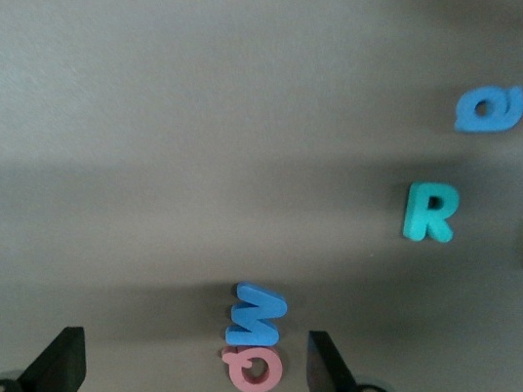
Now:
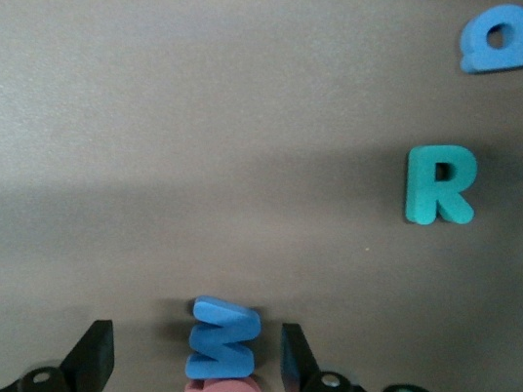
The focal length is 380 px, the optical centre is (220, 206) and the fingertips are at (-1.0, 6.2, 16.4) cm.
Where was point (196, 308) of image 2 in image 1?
[240, 291]
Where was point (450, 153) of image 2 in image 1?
[441, 190]
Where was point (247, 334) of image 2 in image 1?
[276, 314]
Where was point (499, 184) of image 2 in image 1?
[472, 215]
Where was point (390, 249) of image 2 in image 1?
[390, 257]
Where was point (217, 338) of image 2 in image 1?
[253, 314]
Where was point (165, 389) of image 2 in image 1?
[198, 345]
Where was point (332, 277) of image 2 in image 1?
[343, 274]
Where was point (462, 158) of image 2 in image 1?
[449, 194]
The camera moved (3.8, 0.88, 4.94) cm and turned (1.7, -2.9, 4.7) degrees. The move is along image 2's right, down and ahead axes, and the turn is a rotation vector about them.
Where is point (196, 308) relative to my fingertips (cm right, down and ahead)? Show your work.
Match in image 1: (240, 291)
Lens distortion: small
With the camera's turn undone = (240, 291) rotated by (-1.7, 2.9, -4.7) degrees = (267, 301)
Parallax in x = 267 − 196 = 71 px
Pixels from centre = 267 − 220 = 47 px
Depth = (focal length × move right − pixels from centre × move ahead) ÷ parallax = (380 × 3.8 − 47 × 4.94) ÷ 71 = (1444 − 232.18) ÷ 71 = 1211.82 ÷ 71 = 17.1 cm
Right of the camera = (x − centre x) × depth ÷ focal length = (196 − 220) × 17.1 ÷ 380 = -1.1 cm
Down from the camera = (y − centre y) × depth ÷ focal length = (308 − 206) × 17.1 ÷ 380 = 4.6 cm
Offset = (right, down, depth) − fingertips = (-1.1, 4.6, 17.1) − (-1.0, 6.2, 16.4) = (-0.1, -1.6, 0.7) cm
Between the fingers? maybe
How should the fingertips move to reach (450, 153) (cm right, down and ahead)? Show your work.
Match in image 1: (441, 190)
Lens distortion: small
With the camera's turn undone = (441, 190) rotated by (-1.7, 2.9, -4.7) degrees = (465, 182)
Parallax in y = 182 − 153 = 29 px
Pixels from centre = 182 − 206 = -24 px
Depth = (focal length × move down − pixels from centre × move ahead) ÷ parallax = (380 × 0.88 − (-24) × 4.94) ÷ 29 = (334.4 − (-118.56)) ÷ 29 = 452.96 ÷ 29 = 15.6 cm
Right of the camera = (x − centre x) × depth ÷ focal length = (450 − 220) × 15.6 ÷ 380 = 9.4 cm
Down from the camera = (y − centre y) × depth ÷ focal length = (153 − 206) × 15.6 ÷ 380 = -2.2 cm
Offset = (right, down, depth) − fingertips = (9.4, -2.2, 15.6) − (-1.0, 6.2, 16.4) = (10.4, -8.4, -0.8) cm
Between the fingers? no
